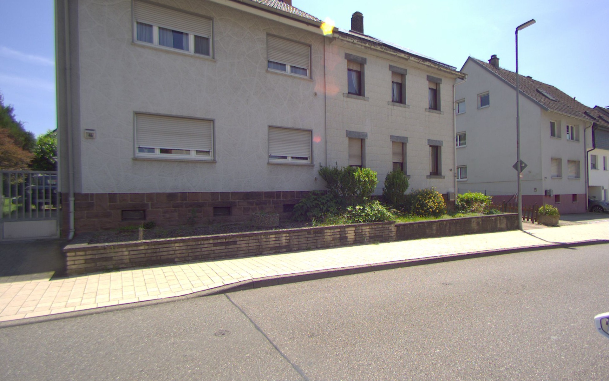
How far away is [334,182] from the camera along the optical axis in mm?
11221

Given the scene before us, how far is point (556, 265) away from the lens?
21.0ft

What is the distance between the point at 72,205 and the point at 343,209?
24.3 ft

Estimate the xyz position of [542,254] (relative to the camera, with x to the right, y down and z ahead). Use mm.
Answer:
(5703, 1432, 7561)

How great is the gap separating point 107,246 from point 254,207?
5.25m

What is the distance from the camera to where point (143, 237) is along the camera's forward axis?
6791mm

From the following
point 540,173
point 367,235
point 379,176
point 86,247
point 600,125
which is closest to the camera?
point 86,247

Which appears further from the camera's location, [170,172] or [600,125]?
[600,125]

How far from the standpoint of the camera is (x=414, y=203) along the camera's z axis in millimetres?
11647

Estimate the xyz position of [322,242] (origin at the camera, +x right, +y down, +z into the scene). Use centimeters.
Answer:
(40, 122, 803)

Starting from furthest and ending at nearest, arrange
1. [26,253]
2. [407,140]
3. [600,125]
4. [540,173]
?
[600,125] → [540,173] → [407,140] → [26,253]

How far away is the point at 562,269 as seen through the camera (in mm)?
6200

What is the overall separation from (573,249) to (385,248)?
5154 millimetres

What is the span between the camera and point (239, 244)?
22.5 feet

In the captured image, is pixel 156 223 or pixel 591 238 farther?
pixel 591 238

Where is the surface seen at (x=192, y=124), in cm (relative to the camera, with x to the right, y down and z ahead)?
(-352, -200, 960)

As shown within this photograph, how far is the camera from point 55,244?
7275 mm

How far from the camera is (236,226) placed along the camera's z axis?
8.48m

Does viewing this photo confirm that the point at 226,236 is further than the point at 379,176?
No

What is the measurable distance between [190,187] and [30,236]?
3927mm

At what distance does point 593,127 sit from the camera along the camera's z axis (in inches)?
996

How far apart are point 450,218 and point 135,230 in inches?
386

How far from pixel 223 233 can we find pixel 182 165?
143 inches
